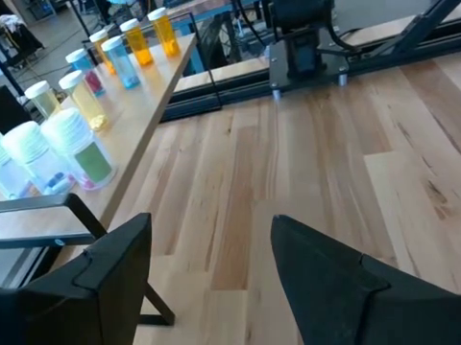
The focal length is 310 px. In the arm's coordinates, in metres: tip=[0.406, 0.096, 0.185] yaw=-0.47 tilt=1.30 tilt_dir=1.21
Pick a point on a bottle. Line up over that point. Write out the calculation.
Bottle: pixel (73, 84)
Going straight down, the gripper lands: below the picture
Error right in the picture ≈ -0.131 m
Error up in the picture ≈ 0.229 m
Picture right, in the arm's axes = (cos(yaw), sin(yaw)) = (cos(-0.47), sin(-0.47)) = (0.892, -0.453)
Picture up, in the arm's axes = (-sin(yaw), cos(yaw)) = (0.453, 0.892)
Move = error right · picture right + error up · picture up = -0.131 · (0.892, -0.453) + 0.229 · (0.453, 0.892) = (-0.013, 0.264) m
New position = tip + move = (0.406, 0.096) + (-0.013, 0.264) = (0.393, 0.360) m
Distance to move = √((-0.013)² + 0.264²) = 0.264 m
Lined up before moving (within 0.02 m)? 0.264 ≥ 0.02, so no
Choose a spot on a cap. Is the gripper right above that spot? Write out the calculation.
Cap: pixel (40, 86)
Going straight down, the gripper lands: below the picture
Error right in the picture ≈ -0.174 m
Error up in the picture ≈ 0.247 m
Picture right, in the arm's axes = (cos(yaw), sin(yaw)) = (cos(-0.47), sin(-0.47)) = (0.892, -0.453)
Picture up, in the arm's axes = (-sin(yaw), cos(yaw)) = (0.453, 0.892)
Move = error right · picture right + error up · picture up = -0.174 · (0.892, -0.453) + 0.247 · (0.453, 0.892) = (-0.043, 0.299) m
New position = tip + move = (0.406, 0.096) + (-0.043, 0.299) = (0.363, 0.395) m
Distance to move = √((-0.043)² + 0.299²) = 0.302 m
Lined up (within 0.02 m)? 0.302 ≥ 0.02, so no
